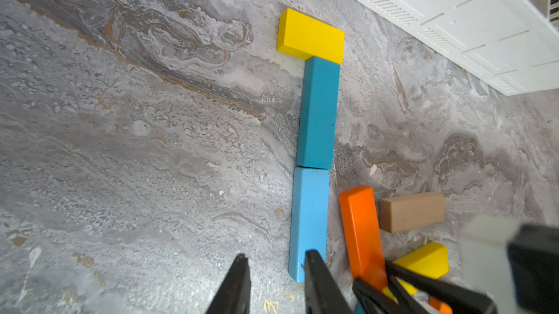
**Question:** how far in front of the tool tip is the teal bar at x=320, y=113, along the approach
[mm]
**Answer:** 115 millimetres.

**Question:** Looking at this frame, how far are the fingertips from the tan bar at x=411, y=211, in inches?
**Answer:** 7.8 inches.

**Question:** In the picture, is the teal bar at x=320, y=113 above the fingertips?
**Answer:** Yes.

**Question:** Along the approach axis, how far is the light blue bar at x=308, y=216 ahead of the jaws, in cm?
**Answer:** 7.3 centimetres.

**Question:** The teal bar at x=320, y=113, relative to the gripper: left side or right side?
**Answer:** Right.

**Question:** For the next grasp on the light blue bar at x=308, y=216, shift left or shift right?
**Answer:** Right.

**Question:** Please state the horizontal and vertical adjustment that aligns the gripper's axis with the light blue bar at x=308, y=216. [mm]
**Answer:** 26 millimetres to the right, 52 millimetres down.

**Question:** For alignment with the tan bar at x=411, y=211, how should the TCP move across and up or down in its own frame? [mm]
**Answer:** 141 millimetres to the right, 85 millimetres down.

